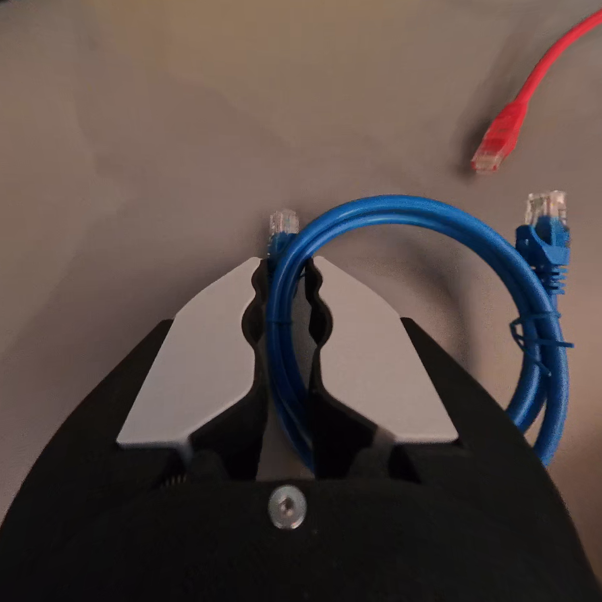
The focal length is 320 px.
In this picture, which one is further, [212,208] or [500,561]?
[212,208]

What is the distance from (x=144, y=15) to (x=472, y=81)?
19.5cm

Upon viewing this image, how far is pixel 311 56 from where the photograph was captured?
17.8 centimetres

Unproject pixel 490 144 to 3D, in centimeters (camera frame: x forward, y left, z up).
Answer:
(15.8, -9.3, 7.8)

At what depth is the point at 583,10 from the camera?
7.32 inches

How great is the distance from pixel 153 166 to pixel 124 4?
0.111 m

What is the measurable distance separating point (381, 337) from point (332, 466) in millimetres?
70

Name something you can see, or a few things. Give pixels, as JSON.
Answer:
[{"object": "blue cord", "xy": [408, 212]}, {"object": "red cord", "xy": [500, 132]}]

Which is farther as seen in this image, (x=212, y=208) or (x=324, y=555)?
(x=212, y=208)

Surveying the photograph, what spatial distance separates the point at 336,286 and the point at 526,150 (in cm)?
14.6

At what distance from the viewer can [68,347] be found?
151 mm

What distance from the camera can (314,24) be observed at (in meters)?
0.181

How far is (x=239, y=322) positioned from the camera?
93 mm

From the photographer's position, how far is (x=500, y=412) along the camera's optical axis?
72 millimetres

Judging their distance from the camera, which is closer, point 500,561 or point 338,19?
point 500,561

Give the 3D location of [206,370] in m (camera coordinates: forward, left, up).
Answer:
(0.079, 0.023, -0.017)

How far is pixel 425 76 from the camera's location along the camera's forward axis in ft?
0.581

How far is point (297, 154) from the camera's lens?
0.553ft
